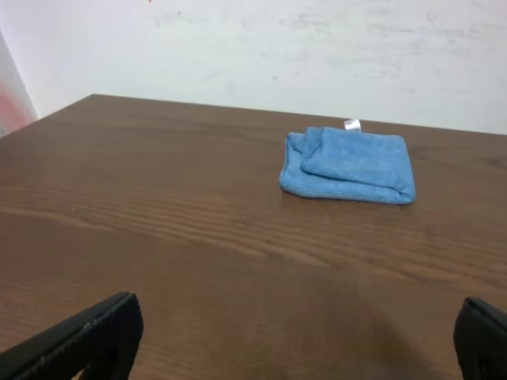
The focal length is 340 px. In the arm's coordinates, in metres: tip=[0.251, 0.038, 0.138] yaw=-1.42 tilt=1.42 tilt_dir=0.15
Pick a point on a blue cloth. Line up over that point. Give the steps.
Blue cloth: pixel (343, 165)
Spot straight below the gripper: below the image
Gap right in the image ~ 0.058 m
Gap up in the image ~ 0.303 m
Image right, in the arm's axes = (cos(yaw), sin(yaw)) = (cos(-1.42), sin(-1.42)) = (0.150, -0.989)
Image up, in the arm's axes = (-sin(yaw), cos(yaw)) = (0.989, 0.150)
Move = gap right * image right + gap up * image up = 0.058 * (0.150, -0.989) + 0.303 * (0.989, 0.150) = (0.308, -0.012) m
Target = tip + move = (0.251, 0.038) + (0.308, -0.012) = (0.559, 0.026) m
Length of the move = sqrt(0.308**2 + (-0.012)**2) = 0.308 m
Lined up to begin with (within 0.02 m)? 0.308 >= 0.02, so no
